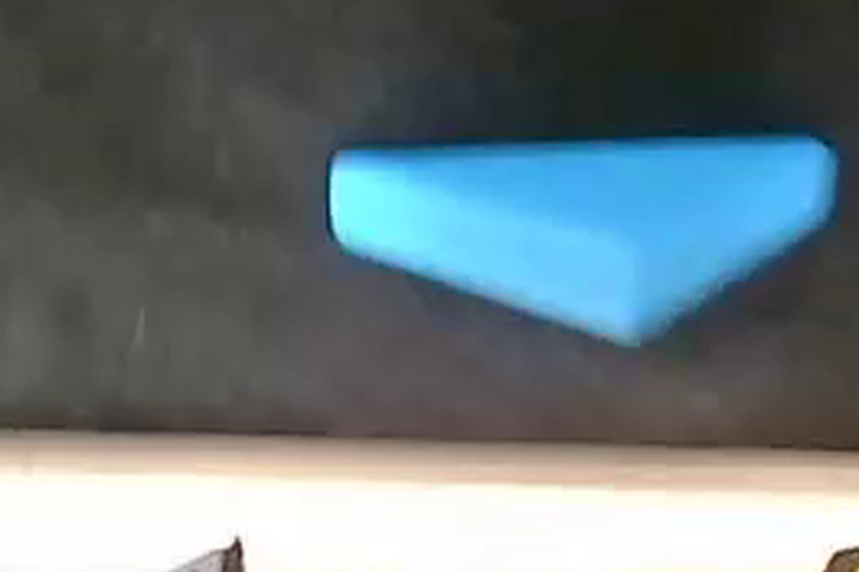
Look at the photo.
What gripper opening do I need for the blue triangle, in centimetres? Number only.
1.8

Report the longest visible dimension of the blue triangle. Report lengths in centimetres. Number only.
4.4

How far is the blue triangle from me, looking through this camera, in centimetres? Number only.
13.0

